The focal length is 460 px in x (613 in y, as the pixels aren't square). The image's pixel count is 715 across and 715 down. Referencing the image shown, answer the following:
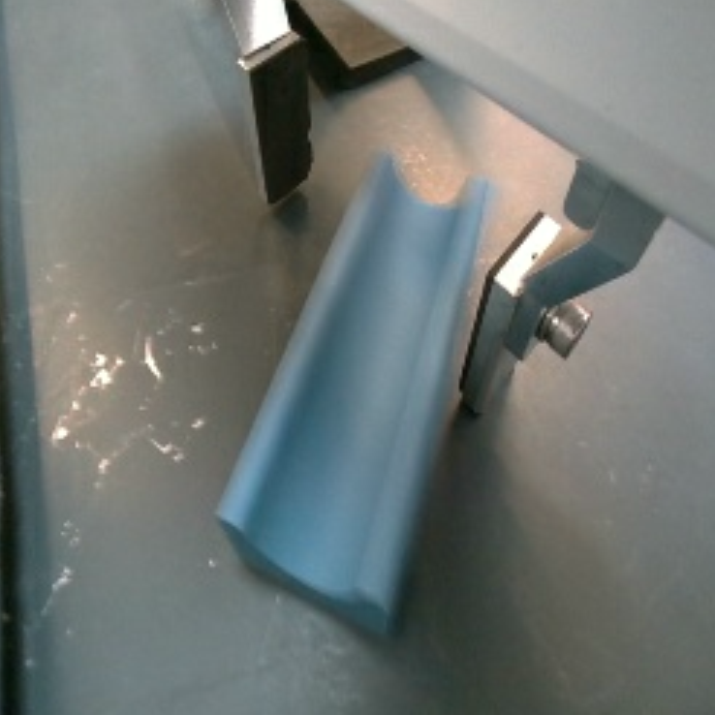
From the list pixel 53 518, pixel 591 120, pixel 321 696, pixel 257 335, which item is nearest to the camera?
pixel 591 120

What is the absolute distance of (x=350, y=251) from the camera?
0.145m

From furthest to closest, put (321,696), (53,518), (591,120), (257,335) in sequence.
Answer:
(257,335) → (53,518) → (321,696) → (591,120)

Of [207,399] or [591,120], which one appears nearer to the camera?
[591,120]

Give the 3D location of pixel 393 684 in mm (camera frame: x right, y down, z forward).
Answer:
(8, 54, 99)

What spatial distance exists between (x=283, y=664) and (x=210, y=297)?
0.090 m

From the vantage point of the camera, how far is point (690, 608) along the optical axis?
0.104 m

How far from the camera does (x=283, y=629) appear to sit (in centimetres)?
10.5

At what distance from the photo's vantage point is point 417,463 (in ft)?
0.377

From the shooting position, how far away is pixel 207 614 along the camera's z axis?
107mm

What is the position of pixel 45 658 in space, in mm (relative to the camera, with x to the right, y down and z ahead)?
(-72, 52, 103)

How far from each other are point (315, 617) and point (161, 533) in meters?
0.043

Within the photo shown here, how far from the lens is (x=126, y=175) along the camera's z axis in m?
0.183

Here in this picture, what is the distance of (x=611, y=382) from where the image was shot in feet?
0.432

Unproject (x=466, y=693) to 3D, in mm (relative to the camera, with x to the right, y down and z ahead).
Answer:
(24, 54, 98)

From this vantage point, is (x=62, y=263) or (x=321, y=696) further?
(x=62, y=263)

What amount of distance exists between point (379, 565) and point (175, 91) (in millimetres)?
190

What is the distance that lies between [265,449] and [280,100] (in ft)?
0.322

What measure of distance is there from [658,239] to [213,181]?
16.5 cm

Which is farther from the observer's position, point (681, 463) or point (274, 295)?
point (274, 295)

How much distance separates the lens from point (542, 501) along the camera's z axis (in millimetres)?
116

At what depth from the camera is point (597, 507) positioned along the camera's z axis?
115 millimetres

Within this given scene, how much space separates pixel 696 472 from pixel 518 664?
0.063 meters
